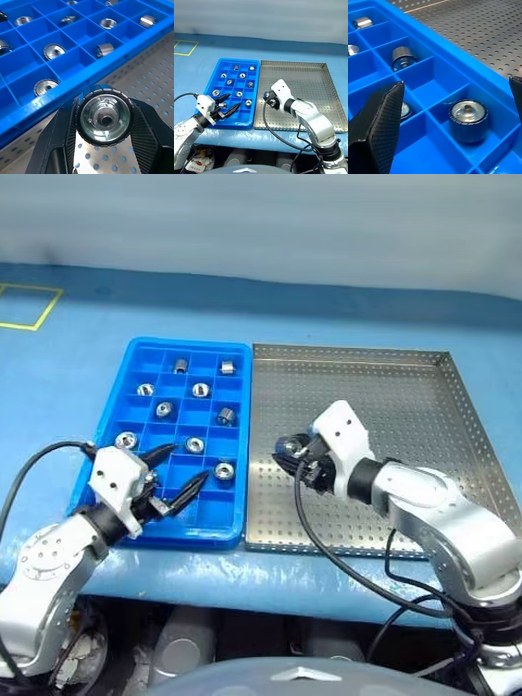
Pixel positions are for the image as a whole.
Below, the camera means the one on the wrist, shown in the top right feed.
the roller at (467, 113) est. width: 0.03 m
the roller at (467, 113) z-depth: 0.16 m
